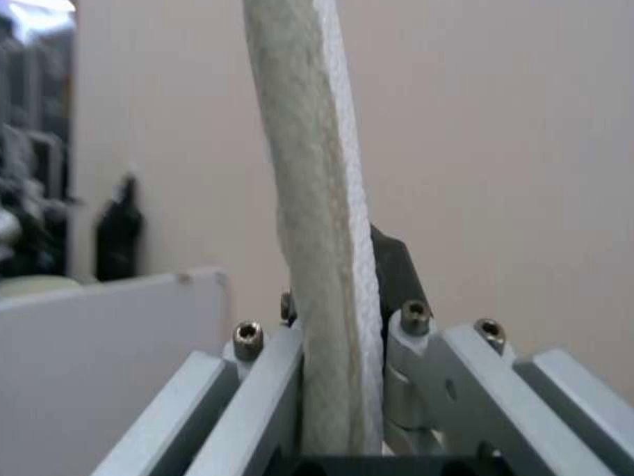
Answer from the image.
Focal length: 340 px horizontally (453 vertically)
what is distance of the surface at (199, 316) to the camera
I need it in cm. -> 106.9 centimetres
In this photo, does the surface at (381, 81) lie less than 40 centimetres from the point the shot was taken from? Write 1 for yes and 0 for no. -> 0
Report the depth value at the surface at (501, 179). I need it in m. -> 0.727 metres
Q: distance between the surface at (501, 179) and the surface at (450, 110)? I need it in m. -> 0.161 metres
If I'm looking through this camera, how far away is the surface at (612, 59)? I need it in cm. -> 62.7 centimetres
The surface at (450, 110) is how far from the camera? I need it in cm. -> 77.3 centimetres
